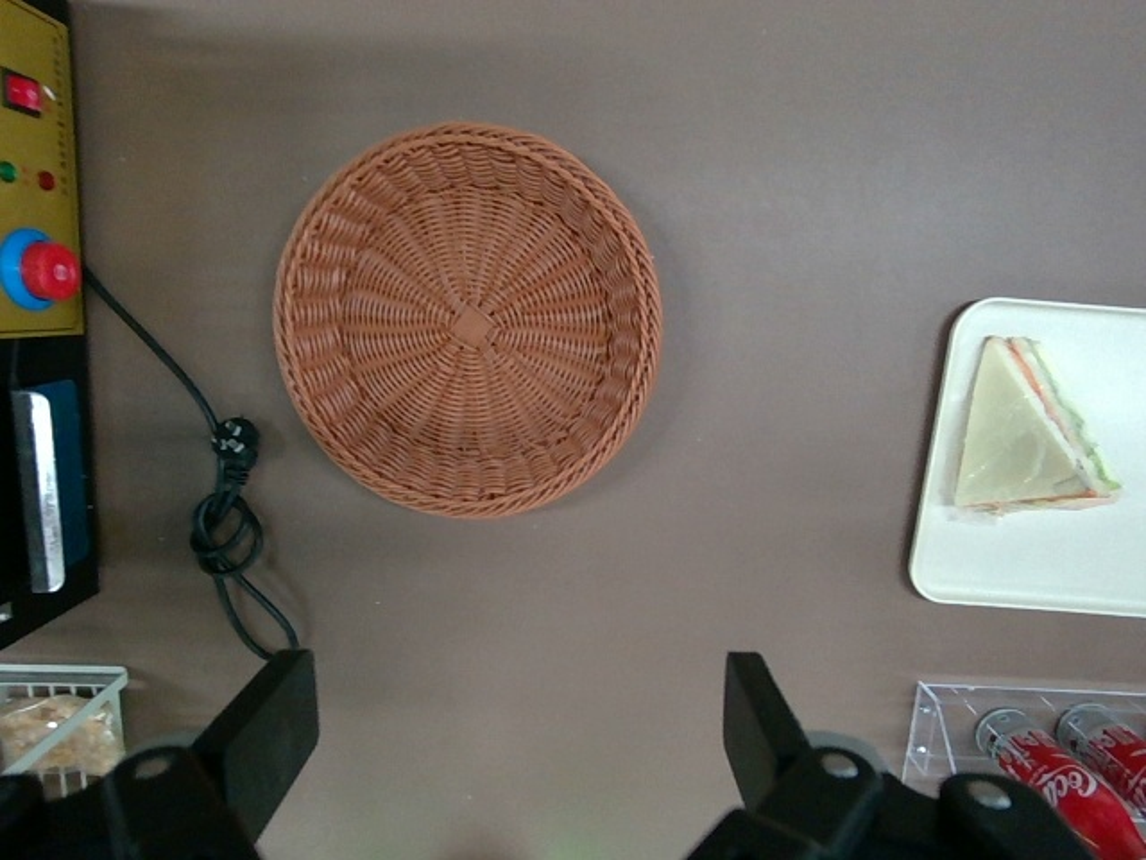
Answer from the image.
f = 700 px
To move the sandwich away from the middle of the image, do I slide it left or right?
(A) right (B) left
A
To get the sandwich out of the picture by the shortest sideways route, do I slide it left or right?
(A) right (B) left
A
